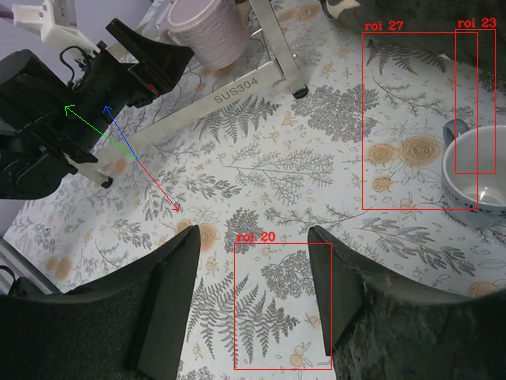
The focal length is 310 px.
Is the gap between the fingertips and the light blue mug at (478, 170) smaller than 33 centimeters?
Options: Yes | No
Yes
